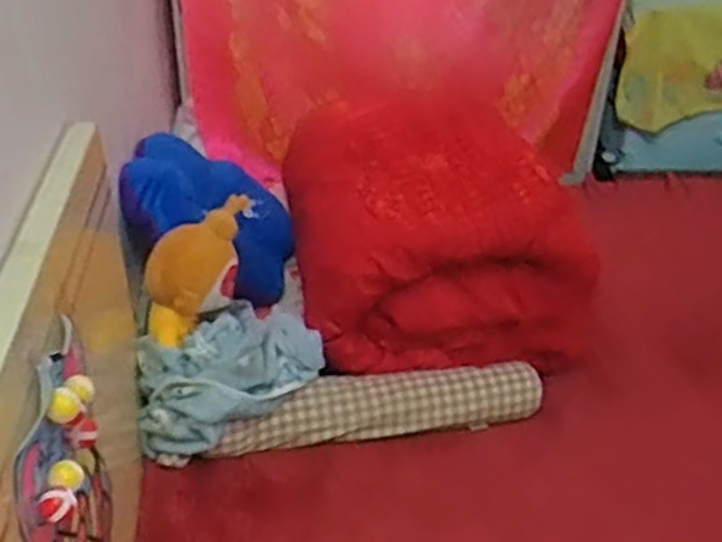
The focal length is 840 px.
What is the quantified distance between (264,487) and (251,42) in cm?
106.4

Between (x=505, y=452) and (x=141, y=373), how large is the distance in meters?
0.573

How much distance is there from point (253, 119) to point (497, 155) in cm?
72.9

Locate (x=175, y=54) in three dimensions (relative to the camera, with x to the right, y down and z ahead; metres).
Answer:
(-0.435, -0.509, 1.990)

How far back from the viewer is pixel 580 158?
88.52 inches

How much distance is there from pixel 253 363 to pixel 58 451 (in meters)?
0.429

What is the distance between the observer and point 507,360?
4.453 feet

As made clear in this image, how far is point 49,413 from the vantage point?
75.9 centimetres

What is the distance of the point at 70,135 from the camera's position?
1.024 metres

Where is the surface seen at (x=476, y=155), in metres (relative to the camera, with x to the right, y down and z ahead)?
(0.193, -0.192, 1.396)

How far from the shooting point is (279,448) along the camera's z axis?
1264 millimetres

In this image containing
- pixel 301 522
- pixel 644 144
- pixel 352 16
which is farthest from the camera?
pixel 644 144

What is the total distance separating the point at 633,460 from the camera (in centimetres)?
144.5

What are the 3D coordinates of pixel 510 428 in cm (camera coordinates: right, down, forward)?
(24.0, 25.3, 134.5)

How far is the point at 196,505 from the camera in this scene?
1.176 metres

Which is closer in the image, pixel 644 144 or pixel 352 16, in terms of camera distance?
pixel 352 16

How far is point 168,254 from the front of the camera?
122.4 cm

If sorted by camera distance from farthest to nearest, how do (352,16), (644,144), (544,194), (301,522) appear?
(644,144), (352,16), (544,194), (301,522)

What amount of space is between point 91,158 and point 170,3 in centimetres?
101.4

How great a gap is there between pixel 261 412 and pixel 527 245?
0.470m

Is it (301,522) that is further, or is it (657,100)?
(657,100)

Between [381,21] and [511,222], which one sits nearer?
[511,222]

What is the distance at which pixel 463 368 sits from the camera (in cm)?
134.9
